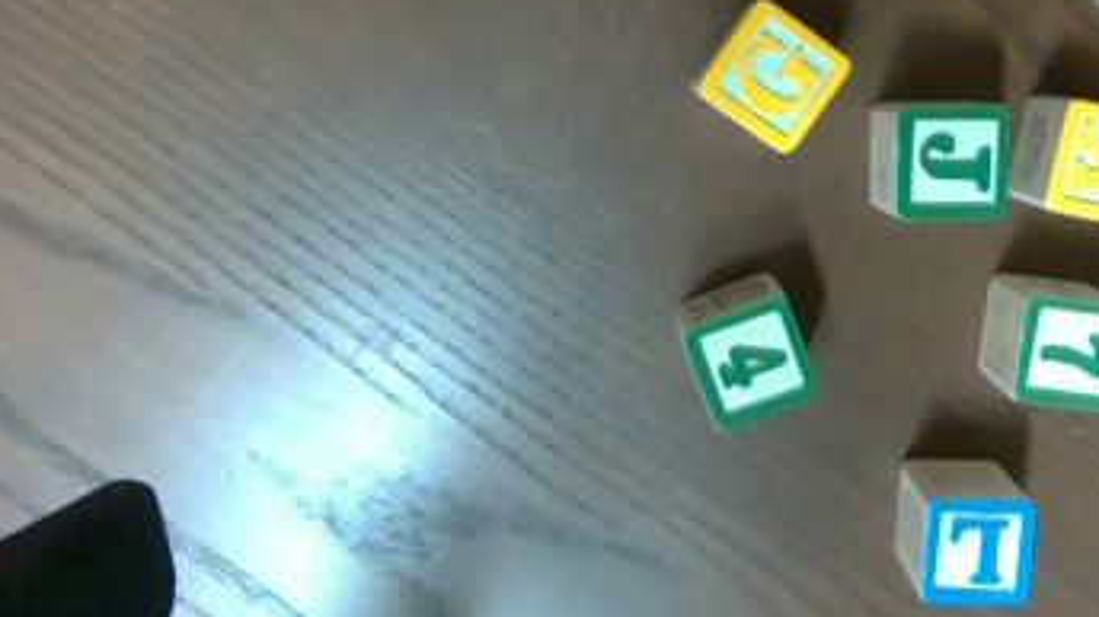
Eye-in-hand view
width (the yellow block near <771, 78>): 1.2 inches
depth of the yellow block near <771, 78>: 10.5 inches
